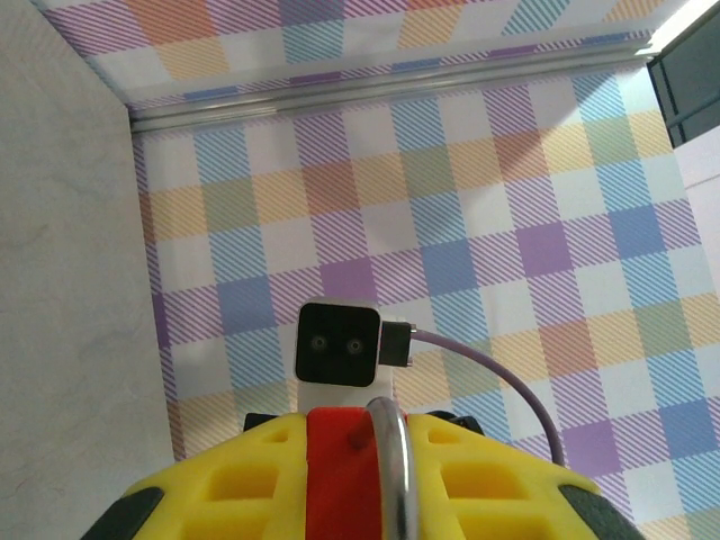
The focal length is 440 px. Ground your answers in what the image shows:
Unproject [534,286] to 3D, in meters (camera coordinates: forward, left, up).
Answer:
(0.773, -0.318, -0.026)

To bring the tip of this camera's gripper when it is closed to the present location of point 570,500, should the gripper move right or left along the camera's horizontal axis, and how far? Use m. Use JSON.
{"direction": "right", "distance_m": 0.029}

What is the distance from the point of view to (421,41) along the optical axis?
70.0 cm

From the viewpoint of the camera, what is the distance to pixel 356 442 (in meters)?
0.082

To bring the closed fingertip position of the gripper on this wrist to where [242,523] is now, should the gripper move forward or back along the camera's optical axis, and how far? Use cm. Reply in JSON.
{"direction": "back", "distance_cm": 3.8}

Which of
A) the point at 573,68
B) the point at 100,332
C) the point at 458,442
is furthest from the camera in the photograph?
the point at 573,68

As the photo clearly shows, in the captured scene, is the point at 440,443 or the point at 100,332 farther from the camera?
the point at 100,332

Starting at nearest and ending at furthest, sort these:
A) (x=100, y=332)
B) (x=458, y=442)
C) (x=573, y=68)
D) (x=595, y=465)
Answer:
(x=458, y=442)
(x=100, y=332)
(x=595, y=465)
(x=573, y=68)

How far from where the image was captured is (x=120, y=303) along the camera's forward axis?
536mm

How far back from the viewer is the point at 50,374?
376mm

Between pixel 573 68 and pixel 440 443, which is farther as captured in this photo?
pixel 573 68

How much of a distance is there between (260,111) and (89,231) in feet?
1.267

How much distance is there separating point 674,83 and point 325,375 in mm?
3482

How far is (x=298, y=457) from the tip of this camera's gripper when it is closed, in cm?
1.6

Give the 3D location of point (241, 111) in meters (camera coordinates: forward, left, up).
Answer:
(0.759, 0.194, 0.275)

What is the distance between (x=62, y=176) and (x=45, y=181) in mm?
35

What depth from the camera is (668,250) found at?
79.4 centimetres

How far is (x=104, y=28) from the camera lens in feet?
1.772

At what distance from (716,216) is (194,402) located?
232.8 cm

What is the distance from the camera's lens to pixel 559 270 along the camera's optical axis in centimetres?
77.9

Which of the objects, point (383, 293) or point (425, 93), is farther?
point (425, 93)

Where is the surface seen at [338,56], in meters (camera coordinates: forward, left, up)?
(0.701, 0.025, 0.342)

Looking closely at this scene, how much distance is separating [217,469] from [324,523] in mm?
19

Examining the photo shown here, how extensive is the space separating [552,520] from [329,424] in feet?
0.137

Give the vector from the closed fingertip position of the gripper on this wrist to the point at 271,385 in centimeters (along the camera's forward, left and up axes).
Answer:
(63.2, 13.5, -15.1)

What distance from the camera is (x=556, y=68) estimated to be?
820mm

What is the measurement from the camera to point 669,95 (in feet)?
9.122
